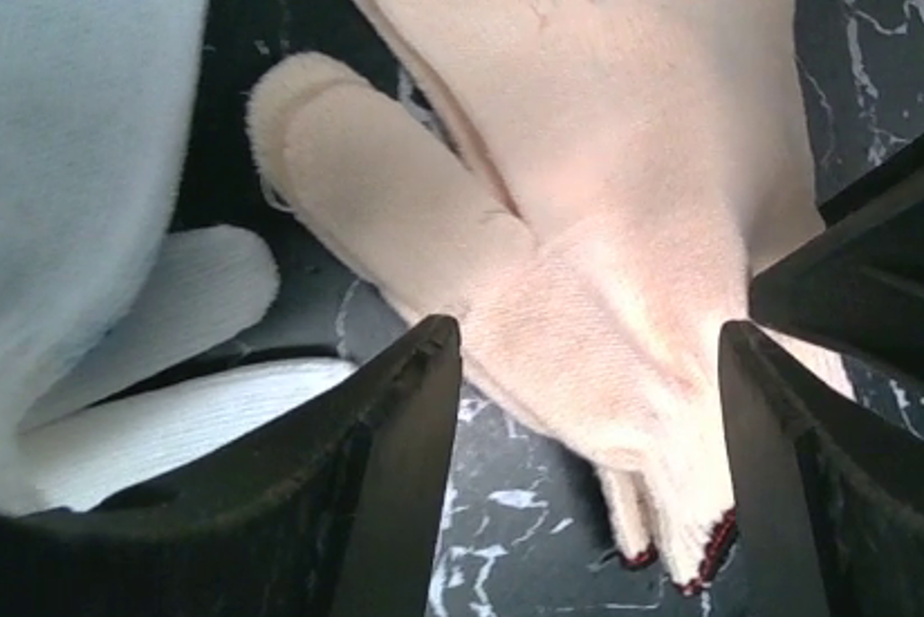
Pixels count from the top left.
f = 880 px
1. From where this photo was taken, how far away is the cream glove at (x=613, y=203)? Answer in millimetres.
around 217 millimeters
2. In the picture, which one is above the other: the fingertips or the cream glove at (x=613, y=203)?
the cream glove at (x=613, y=203)
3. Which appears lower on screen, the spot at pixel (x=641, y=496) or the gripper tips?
the spot at pixel (x=641, y=496)
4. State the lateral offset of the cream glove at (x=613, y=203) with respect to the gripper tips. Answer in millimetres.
right by 5 millimeters
